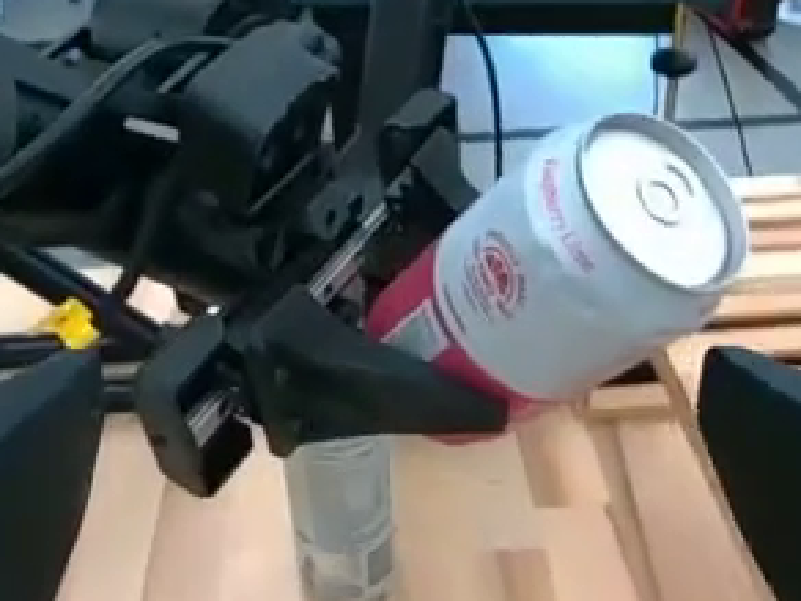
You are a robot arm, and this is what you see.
open gripper how much for the red-and-white can (metres)? Digits only.
Answer:
0.061
how long the red-and-white can is (metres)? Digits only.
Answer:
0.093
